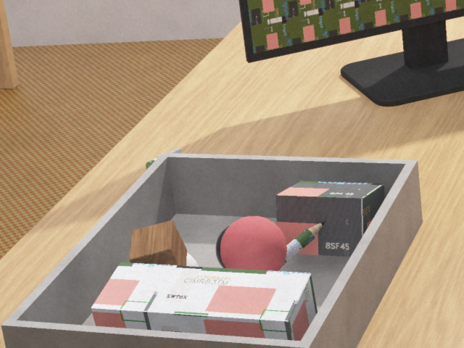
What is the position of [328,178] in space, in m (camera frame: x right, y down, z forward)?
(0.106, 0.005, 1.696)

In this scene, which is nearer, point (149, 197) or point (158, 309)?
point (158, 309)

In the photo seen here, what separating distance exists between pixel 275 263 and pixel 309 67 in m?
0.724

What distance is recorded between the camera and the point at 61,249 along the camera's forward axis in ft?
5.710

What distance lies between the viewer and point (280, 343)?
133.5 centimetres

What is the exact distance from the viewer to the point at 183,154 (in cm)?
175.5

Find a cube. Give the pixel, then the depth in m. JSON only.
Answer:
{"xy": [158, 245], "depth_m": 1.503}

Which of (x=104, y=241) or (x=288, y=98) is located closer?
(x=104, y=241)

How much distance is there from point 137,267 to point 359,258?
0.706ft

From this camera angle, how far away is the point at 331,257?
5.356 ft

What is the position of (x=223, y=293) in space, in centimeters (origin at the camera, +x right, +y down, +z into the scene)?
(-0.8, 11.1, 142.9)

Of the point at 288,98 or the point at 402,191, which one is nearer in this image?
the point at 402,191

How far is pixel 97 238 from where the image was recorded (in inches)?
62.62

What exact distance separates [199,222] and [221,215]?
27 mm

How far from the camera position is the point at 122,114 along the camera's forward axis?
13.075 feet

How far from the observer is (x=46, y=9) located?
4.553m

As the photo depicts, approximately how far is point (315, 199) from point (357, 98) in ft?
1.620

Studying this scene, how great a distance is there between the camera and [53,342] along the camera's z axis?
1416 mm
